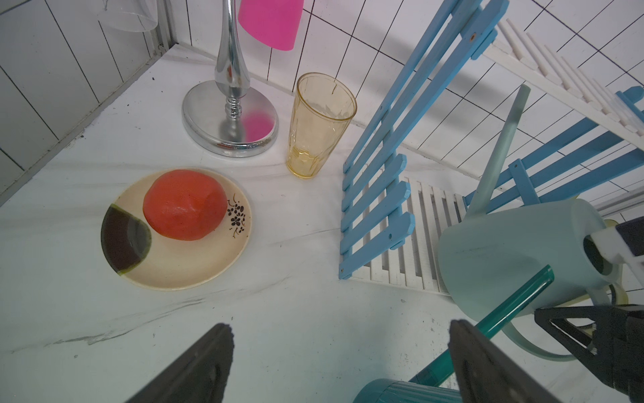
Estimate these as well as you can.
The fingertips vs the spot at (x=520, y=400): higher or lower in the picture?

higher

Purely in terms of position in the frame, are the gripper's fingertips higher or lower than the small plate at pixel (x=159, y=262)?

lower

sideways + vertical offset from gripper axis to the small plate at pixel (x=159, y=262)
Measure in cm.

19.4 cm to the left, 8.4 cm down

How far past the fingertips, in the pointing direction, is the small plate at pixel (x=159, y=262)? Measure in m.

0.136 m

